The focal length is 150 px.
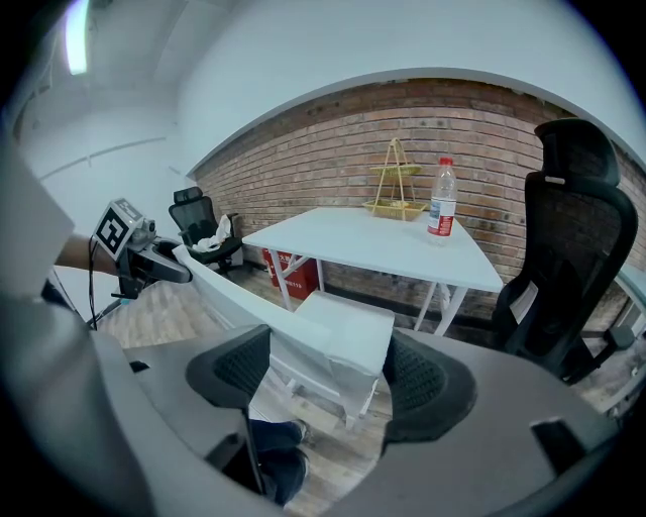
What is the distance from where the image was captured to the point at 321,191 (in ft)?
3.163

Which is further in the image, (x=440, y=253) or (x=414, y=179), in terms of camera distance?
(x=414, y=179)

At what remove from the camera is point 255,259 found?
1739mm

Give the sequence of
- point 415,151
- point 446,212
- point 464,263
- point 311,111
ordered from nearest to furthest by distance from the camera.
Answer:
1. point 464,263
2. point 446,212
3. point 415,151
4. point 311,111

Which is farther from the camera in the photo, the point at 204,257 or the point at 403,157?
the point at 204,257

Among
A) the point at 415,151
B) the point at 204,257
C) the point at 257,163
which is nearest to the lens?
the point at 415,151

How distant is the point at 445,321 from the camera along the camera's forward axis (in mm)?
402

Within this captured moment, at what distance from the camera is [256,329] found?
81 mm

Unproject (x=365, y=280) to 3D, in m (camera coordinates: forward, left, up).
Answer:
(1.088, -0.305, -0.191)

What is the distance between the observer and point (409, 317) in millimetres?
986

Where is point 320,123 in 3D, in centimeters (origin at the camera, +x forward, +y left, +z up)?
(75.9, 2.2, 78.5)

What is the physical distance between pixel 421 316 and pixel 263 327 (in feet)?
3.378

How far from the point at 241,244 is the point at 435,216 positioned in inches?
65.53

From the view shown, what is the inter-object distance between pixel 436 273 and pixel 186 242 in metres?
1.878

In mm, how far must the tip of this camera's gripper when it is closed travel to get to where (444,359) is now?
84

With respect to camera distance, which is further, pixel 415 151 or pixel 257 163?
pixel 257 163

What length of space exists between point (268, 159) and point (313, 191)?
486 millimetres

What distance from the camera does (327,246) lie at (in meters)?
0.426

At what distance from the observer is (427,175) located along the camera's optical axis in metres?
0.624

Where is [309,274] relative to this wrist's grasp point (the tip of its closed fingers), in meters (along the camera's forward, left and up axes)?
(1.053, 0.105, -0.100)

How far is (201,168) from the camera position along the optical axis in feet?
5.440

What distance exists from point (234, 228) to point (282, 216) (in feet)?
2.965

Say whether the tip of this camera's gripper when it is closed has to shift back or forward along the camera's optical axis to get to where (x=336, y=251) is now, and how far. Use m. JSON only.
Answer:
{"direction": "forward", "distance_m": 0.287}

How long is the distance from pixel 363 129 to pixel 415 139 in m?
0.272

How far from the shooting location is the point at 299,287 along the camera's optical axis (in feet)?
3.936

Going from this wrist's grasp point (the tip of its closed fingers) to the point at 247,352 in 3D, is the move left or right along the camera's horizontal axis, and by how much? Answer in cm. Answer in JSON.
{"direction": "left", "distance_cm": 3.2}

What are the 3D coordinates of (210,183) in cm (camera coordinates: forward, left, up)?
(165.9, 151.0, 94.3)
